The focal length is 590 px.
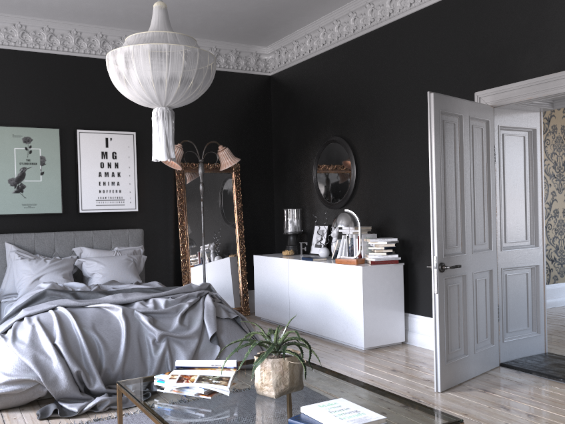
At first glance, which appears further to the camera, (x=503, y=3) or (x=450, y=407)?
(x=503, y=3)

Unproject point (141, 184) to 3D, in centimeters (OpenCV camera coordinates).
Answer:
(-189, -37, 789)

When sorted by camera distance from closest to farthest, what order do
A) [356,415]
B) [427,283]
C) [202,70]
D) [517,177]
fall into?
[356,415]
[202,70]
[517,177]
[427,283]

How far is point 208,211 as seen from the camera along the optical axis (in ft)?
27.2

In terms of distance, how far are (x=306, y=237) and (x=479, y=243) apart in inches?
129

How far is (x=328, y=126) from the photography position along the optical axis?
7671mm

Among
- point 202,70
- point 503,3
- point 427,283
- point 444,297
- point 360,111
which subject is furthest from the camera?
point 360,111

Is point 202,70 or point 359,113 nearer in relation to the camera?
point 202,70

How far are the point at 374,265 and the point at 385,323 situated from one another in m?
0.63

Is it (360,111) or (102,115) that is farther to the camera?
(102,115)

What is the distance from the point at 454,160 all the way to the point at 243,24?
12.8ft

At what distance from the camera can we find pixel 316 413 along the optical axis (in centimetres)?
246

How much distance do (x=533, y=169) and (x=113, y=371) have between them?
429 centimetres

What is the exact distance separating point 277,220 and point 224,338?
370cm

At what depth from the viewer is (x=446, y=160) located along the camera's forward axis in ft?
15.8

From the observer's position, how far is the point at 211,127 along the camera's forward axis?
27.6 ft

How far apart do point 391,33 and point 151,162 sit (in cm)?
352

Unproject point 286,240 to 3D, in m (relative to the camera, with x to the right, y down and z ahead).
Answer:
(0.06, 0.41, 8.63)

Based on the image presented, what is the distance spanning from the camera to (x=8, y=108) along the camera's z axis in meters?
7.07

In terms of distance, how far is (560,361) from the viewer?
5.44 m

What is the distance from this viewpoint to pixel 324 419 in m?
2.39

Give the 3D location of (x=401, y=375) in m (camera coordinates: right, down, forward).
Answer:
(1.05, 1.44, 5.21)

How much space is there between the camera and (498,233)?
18.0 feet
